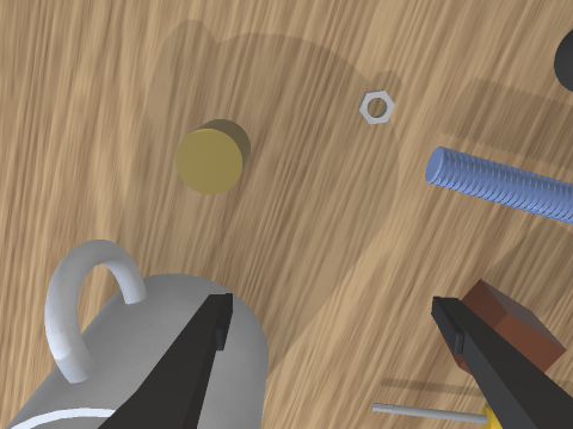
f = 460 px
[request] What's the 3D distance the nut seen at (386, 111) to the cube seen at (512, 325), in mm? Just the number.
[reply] 104
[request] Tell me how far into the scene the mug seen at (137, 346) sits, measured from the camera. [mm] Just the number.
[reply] 169
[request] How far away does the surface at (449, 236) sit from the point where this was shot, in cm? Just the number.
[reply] 21.6
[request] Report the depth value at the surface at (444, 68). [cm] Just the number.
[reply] 19.3
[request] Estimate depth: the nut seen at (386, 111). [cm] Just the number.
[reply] 19.3
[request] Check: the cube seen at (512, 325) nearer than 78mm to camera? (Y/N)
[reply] N
